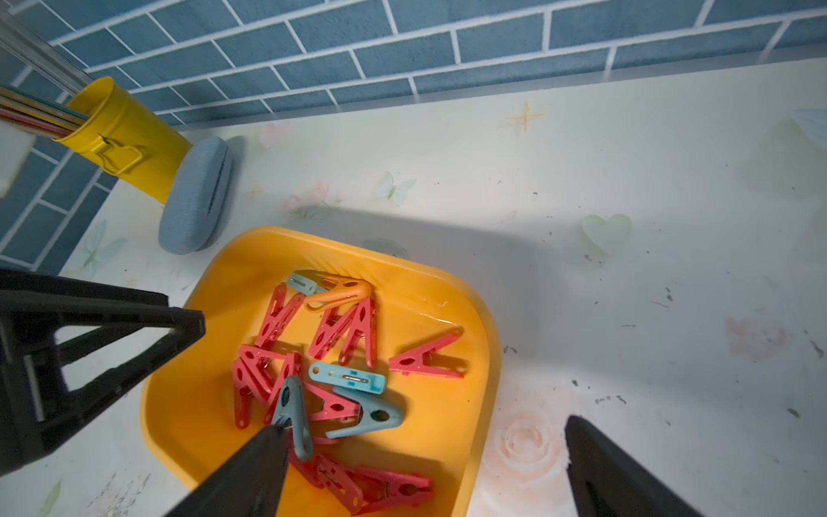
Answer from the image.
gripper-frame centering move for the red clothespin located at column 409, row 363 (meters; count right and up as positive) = -0.008, -0.075
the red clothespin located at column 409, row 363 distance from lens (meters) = 0.227
